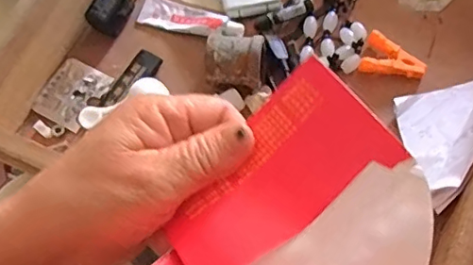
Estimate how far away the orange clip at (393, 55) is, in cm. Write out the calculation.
Edges: (360, 59), (426, 66)
Physical size ≈ 5.8 cm
Size in the image = √((426 − 360)² + (66 − 59)²) = 66 px
Focal length ≈ 540 px
Distance = focal length × physical size ÷ size in the image = 540 × 5.8 ÷ 66 = 47.5 cm
